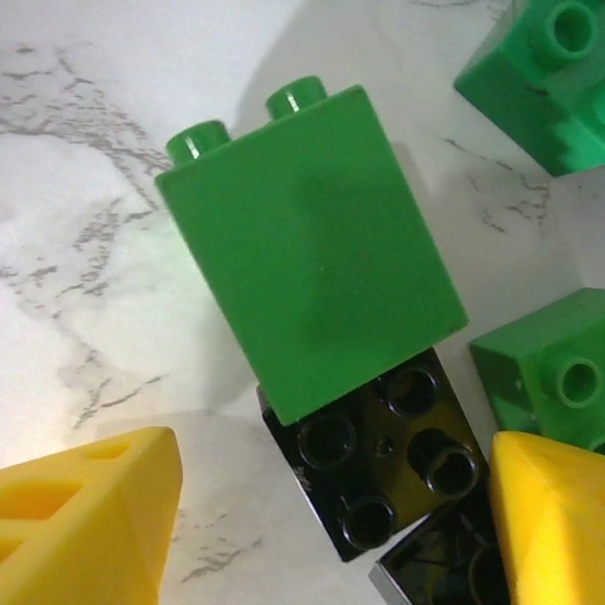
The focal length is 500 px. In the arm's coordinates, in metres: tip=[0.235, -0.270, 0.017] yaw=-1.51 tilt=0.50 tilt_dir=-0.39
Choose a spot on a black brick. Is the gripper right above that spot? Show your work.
Black brick: at (387, 460)
Where the gripper would land: (333, 454)
Gap right in the image ≈ 0.008 m
Gap up in the image ≈ 0.002 m
Image right, in the arm's axes = (cos(yaw), sin(yaw)) = (cos(-1.51), sin(-1.51)) = (0.061, -0.998)
Image up, in the arm's axes = (-sin(yaw), cos(yaw)) = (0.998, 0.061)
Move = gap right × image right + gap up × image up = 0.008 × (0.061, -0.998) + 0.002 × (0.998, 0.061) = (0.002, -0.008) m
Goal = tip + move = (0.235, -0.270) + (0.002, -0.008) = (0.237, -0.278) m
Length of the move = √(0.002² + (-0.008)²) = 0.008 m
Lined up (within 0.02 m)? 0.008 < 0.02, so yes
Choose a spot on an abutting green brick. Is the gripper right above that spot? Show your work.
Abutting green brick: at (311, 252)
Where the gripper would land: (333, 454)
Gap right in the image ≈ -0.009 m
Gap up in the image ≈ 0.038 m
Image right, in the arm's axes = (cos(yaw), sin(yaw)) = (cos(-1.51), sin(-1.51)) = (0.061, -0.998)
Image up, in the arm's axes = (-sin(yaw), cos(yaw)) = (0.998, 0.061)
Move = gap right × image right + gap up × image up = -0.009 × (0.061, -0.998) + 0.038 × (0.998, 0.061) = (0.037, 0.011) m
Goal = tip + move = (0.235, -0.270) + (0.037, 0.011) = (0.272, -0.259) m
Length of the move = √(0.037² + 0.011²) = 0.039 m
Lined up (within 0.02 m)? 0.039 ≥ 0.02, so no
